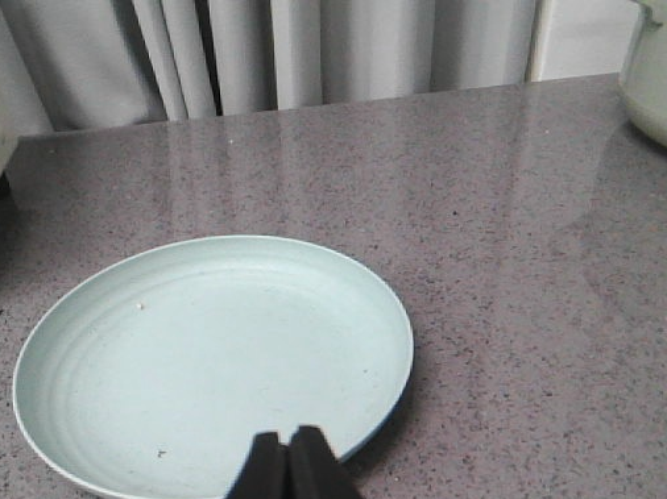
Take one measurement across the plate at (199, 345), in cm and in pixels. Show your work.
Physical span ≈ 19.5 cm
Opposite edges: (27, 439), (396, 296)
Span in pixels = sqrt((396 - 27)^2 + (439 - 296)^2) = 396 px
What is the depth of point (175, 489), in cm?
28.2
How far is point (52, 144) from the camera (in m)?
0.619
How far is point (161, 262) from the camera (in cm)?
40.3
